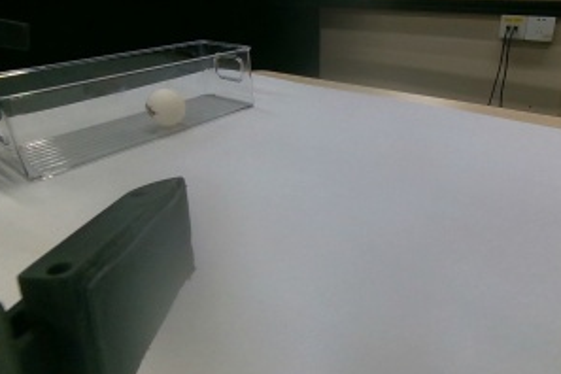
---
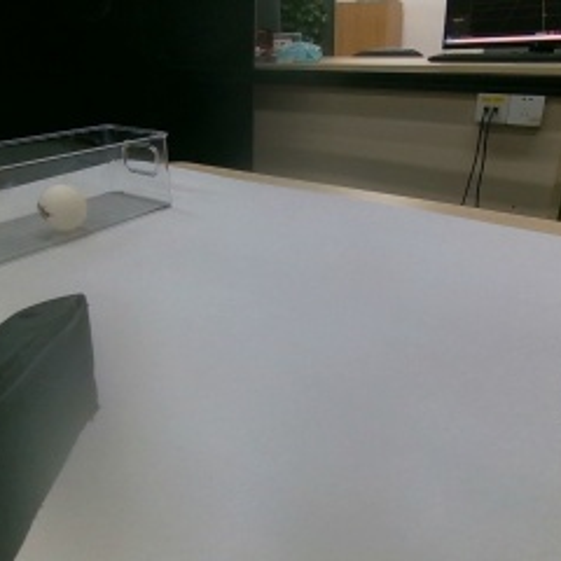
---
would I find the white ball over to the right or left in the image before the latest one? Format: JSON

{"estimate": "left"}

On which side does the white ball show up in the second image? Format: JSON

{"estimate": "left"}

